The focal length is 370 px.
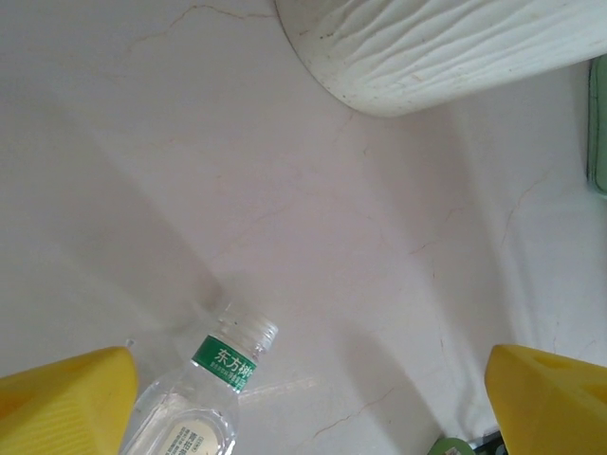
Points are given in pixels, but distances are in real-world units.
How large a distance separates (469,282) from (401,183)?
152mm

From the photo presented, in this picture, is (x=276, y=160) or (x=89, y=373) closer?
(x=89, y=373)

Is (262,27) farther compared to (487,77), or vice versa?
(262,27)

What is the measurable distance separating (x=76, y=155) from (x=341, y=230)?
213 mm

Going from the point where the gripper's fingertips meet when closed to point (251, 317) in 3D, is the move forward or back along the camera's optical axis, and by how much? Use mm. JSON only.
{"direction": "forward", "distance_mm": 152}

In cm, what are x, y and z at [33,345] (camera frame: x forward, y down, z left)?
(22.0, 7.1, 16.1)

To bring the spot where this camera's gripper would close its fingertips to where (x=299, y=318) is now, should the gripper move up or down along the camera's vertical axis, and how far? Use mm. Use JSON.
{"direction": "down", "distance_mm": 41}

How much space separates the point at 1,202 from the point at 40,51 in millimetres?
95

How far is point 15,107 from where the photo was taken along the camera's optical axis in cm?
22.0

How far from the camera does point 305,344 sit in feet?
1.033

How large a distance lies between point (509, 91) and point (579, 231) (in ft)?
0.842

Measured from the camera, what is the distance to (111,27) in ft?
0.813

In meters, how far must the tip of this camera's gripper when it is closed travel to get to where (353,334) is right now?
0.259

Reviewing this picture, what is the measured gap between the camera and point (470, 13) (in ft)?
0.674

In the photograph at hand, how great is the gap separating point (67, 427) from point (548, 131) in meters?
0.638

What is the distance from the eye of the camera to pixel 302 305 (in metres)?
0.315

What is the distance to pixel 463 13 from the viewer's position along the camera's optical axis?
20.7 cm

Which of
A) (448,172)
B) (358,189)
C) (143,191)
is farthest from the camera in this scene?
(448,172)

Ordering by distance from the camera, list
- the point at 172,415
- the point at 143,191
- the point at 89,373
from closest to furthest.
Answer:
the point at 89,373
the point at 172,415
the point at 143,191

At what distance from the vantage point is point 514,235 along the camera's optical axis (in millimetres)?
480

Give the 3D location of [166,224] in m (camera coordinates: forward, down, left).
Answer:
(0.261, -0.002, 0.097)

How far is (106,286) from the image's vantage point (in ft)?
0.790

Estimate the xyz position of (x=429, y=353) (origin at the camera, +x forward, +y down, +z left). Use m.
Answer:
(0.391, 0.133, -0.132)

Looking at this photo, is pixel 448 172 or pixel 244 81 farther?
pixel 448 172

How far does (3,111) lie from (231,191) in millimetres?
146

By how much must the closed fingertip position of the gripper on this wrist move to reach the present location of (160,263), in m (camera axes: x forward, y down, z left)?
(0.165, -0.009, 0.101)

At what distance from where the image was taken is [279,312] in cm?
30.4
